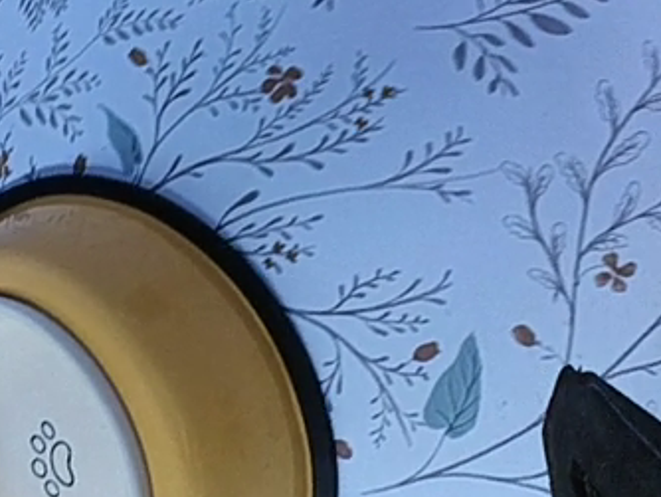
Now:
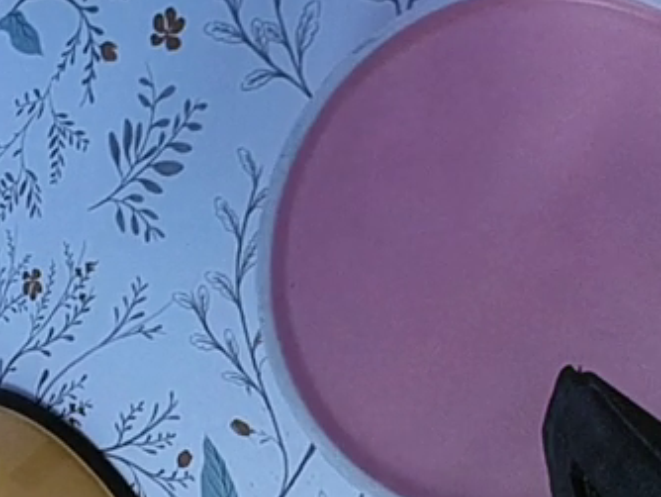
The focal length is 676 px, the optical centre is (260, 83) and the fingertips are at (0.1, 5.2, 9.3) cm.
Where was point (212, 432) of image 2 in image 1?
[483, 331]
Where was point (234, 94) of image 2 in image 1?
out of view
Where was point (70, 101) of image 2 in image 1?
out of view
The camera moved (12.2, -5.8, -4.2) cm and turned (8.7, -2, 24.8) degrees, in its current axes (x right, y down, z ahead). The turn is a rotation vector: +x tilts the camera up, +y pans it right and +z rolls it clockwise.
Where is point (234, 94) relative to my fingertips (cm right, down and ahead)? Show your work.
Match in image 1: out of view, so can't triangulate
Estimated depth: about 23.1 cm
Right of the camera = (x - centre x) * depth / focal length = (234 - 260) * 23.1 / 676 = -0.9 cm
Down from the camera = (y - centre y) * depth / focal length = (94 - 83) * 23.1 / 676 = 0.4 cm
Offset = (right, down, depth) - fingertips = (-0.9, 0.4, 23.1) - (0.1, 5.2, 9.3) = (-1.0, -4.8, 13.8) cm
Between the fingers? no
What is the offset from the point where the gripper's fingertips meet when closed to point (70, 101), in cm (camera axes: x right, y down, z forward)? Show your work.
Match in image 1: out of view, so can't triangulate
Estimated depth: about 27.5 cm
Right of the camera: about -8.0 cm
Down from the camera: about 0.8 cm
Offset = (right, down, depth) - fingertips = (-8.0, 0.8, 27.5) - (0.1, 5.2, 9.3) = (-8.1, -4.4, 18.2) cm
Between the fingers? no
